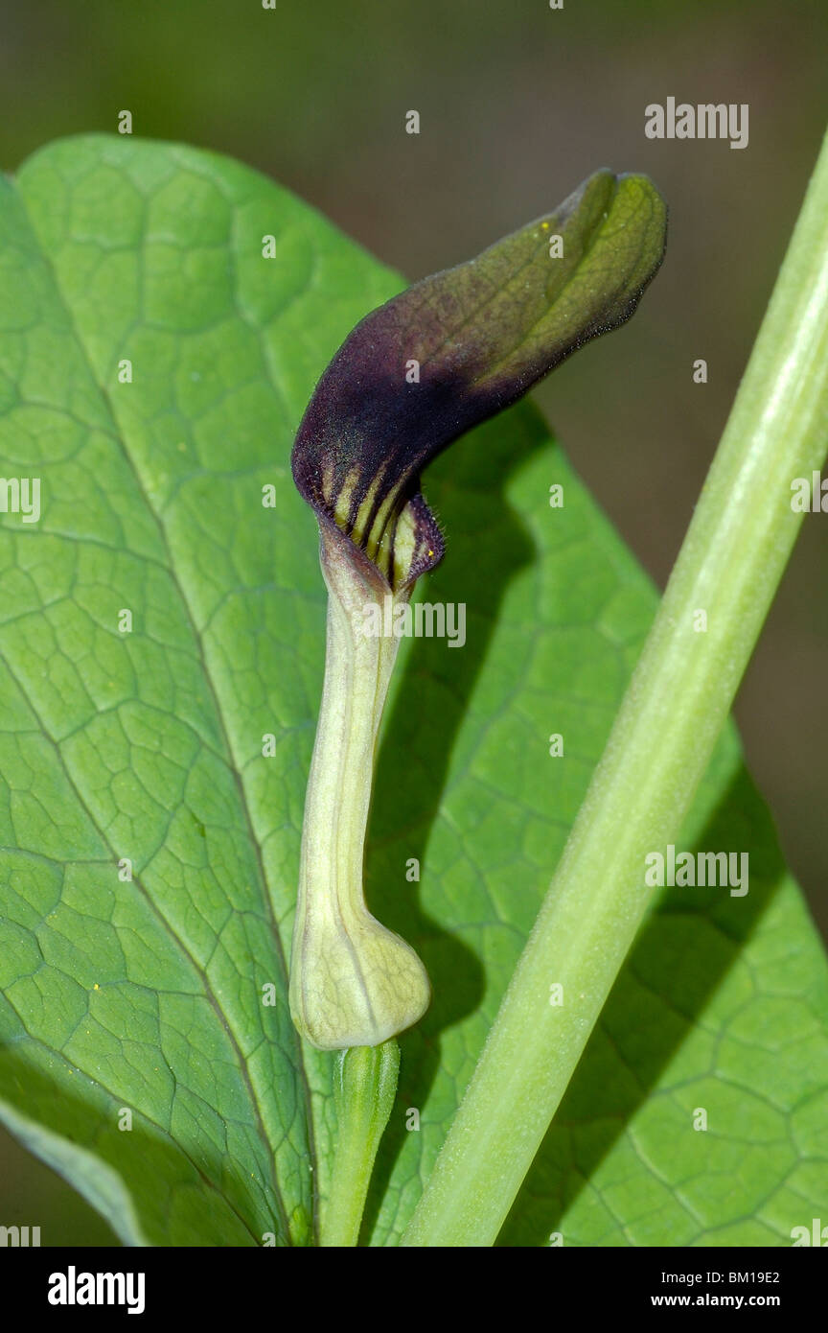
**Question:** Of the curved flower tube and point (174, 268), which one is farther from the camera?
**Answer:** Point (174, 268).

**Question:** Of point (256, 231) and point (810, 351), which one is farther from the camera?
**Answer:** Point (256, 231).

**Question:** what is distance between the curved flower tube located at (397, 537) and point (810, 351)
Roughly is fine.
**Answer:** 2 cm.

